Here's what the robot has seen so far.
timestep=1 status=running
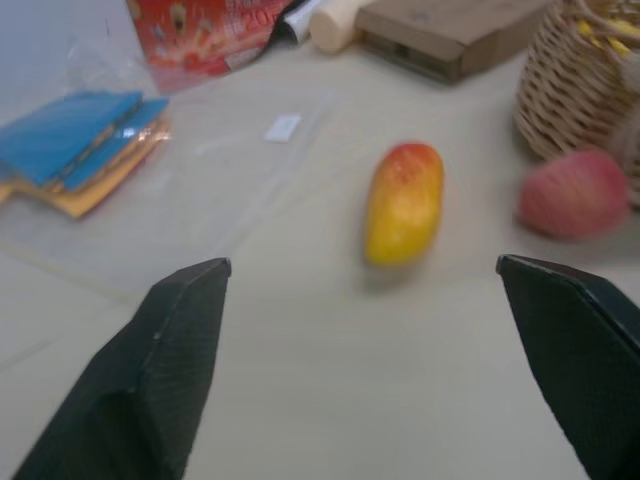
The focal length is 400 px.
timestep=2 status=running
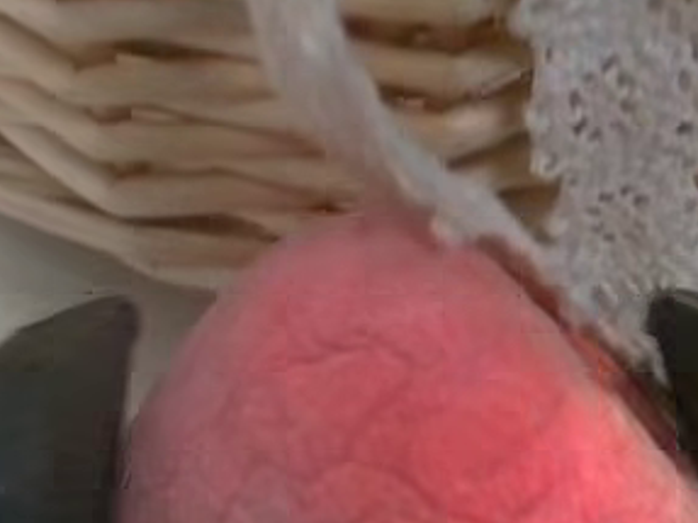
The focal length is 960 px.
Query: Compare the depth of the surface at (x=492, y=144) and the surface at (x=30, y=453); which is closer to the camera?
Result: surface at (x=30, y=453)
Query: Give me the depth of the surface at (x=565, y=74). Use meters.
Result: 0.091
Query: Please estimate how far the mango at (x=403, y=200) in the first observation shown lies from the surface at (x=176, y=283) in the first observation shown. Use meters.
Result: 0.209
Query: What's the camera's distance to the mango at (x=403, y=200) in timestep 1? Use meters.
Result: 0.264
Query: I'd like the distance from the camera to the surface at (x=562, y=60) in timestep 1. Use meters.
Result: 0.278
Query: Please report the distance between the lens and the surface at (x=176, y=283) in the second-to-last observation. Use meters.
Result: 0.075
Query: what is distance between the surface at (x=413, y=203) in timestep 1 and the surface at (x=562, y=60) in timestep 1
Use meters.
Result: 0.153
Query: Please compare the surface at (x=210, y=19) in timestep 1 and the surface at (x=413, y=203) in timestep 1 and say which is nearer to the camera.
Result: surface at (x=413, y=203) in timestep 1
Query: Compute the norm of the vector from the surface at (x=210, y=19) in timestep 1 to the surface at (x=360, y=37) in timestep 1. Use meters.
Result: 0.245
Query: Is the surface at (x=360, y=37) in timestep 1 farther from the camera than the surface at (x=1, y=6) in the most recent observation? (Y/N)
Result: Y
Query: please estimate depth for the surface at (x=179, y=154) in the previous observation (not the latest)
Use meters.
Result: 0.416
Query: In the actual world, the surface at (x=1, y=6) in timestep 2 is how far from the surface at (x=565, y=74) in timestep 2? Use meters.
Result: 0.062
